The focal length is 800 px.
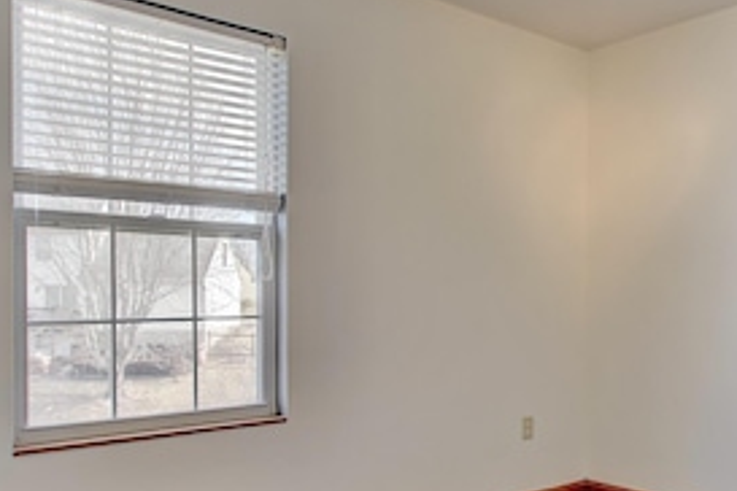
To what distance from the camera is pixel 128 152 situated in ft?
9.46

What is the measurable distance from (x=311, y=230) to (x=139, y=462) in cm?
104

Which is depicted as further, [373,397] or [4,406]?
[373,397]

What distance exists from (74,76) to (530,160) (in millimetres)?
2080

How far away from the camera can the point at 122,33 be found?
2895mm

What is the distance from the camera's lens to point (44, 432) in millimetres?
2734

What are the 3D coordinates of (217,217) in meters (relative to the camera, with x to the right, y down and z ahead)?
(-0.52, -0.09, 3.08)

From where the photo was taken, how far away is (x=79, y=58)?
2814 millimetres

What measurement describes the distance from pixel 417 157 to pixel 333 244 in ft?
1.88

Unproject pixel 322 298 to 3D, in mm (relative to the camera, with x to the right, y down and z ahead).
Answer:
(-161, 215, 3275)

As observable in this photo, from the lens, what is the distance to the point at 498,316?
12.5ft

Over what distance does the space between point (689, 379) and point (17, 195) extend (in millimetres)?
2813

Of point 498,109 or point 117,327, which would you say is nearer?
point 117,327

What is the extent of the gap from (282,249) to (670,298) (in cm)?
186

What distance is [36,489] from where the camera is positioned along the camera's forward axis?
2664 millimetres

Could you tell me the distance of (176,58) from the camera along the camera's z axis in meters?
2.99

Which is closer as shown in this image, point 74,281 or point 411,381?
point 74,281

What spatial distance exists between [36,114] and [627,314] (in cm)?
270

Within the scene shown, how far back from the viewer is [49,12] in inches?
109

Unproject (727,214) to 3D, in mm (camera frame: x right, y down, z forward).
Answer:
(1640, -147, 3457)

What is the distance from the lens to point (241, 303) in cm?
314
